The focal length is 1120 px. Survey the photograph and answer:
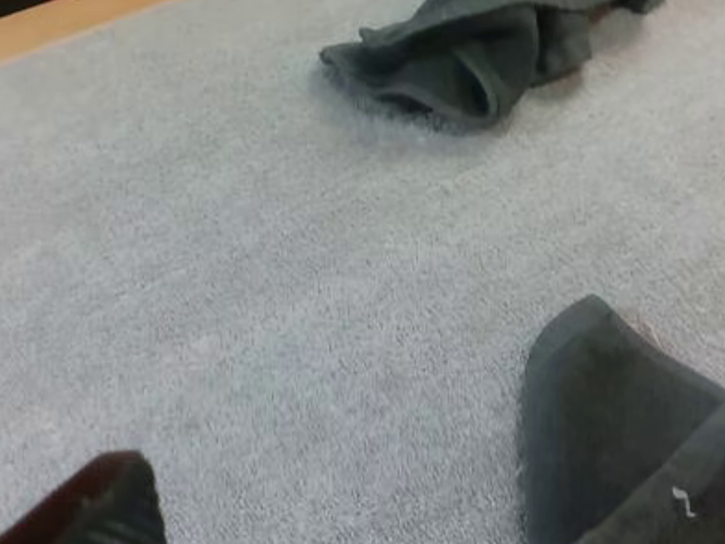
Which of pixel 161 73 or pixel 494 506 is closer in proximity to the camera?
pixel 494 506

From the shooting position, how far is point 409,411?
0.500 metres

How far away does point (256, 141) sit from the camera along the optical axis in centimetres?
63.0

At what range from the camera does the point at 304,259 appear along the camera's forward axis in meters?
0.565

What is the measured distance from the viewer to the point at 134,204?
58.8cm

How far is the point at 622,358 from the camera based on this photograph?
0.477 m

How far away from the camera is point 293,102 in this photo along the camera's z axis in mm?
657

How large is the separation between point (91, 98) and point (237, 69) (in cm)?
8.6

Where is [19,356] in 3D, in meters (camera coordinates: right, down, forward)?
(-0.151, 0.037, 0.514)

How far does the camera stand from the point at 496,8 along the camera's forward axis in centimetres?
61.4

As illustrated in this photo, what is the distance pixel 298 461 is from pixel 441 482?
6.0 centimetres

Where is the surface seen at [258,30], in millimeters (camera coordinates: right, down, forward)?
(-65, -151, 707)

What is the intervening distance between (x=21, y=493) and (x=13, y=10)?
20.86 inches

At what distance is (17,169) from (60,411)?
167 millimetres

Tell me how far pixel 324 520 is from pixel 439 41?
277 millimetres

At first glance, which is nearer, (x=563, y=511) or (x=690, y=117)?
(x=563, y=511)

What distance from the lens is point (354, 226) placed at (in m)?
0.584

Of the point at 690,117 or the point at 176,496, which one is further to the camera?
the point at 690,117

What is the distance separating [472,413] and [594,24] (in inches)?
13.32

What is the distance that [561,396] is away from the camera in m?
0.467

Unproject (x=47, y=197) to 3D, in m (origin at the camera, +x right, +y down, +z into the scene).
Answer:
(-0.160, -0.038, 0.589)
